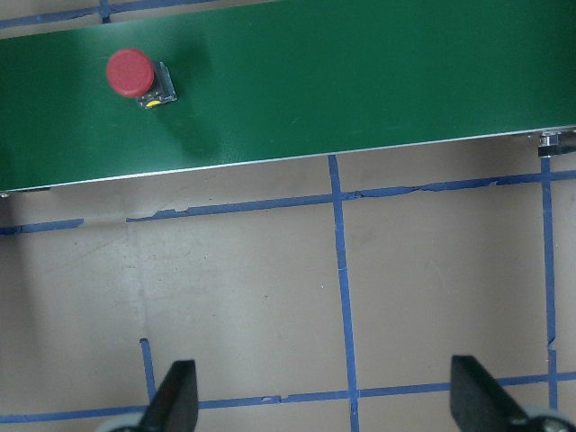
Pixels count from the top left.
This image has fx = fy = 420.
Operator: Which is the more faraway one, the spot at pixel column 35, row 76 or the spot at pixel column 501, row 188?
Robot: spot at pixel column 501, row 188
Operator: Seen from the camera, which is farther off, the spot at pixel column 420, row 60 or the spot at pixel column 563, row 193?
Robot: spot at pixel column 563, row 193
Operator: In this picture, how far from the camera is the spot at pixel column 50, row 234, in cm? Round it.
Robot: 50
Operator: The spot at pixel column 499, row 273 is how far from the camera, in cm? Round it.
Robot: 49
